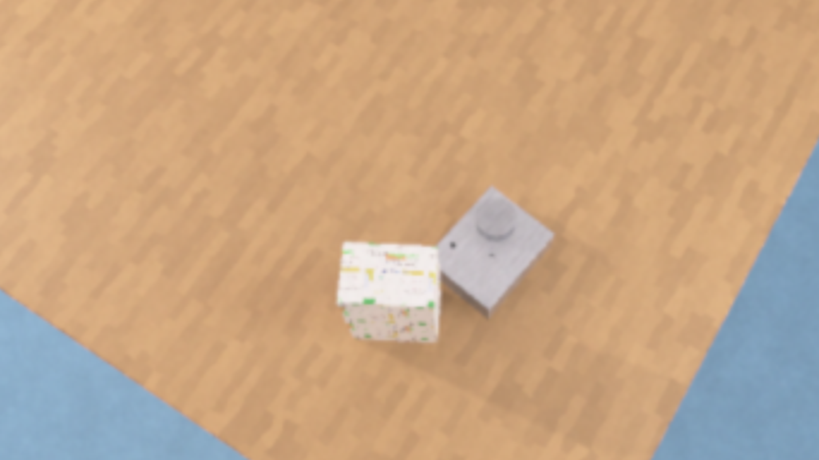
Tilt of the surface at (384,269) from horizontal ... 0°
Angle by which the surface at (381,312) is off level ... 88°
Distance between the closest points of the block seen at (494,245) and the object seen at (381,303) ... 0.7cm
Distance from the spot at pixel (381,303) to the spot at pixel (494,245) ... 14.9cm
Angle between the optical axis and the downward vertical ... 22°
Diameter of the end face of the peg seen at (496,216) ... 3.8cm
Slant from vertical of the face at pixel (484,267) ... 89°
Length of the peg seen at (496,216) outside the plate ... 1.5cm
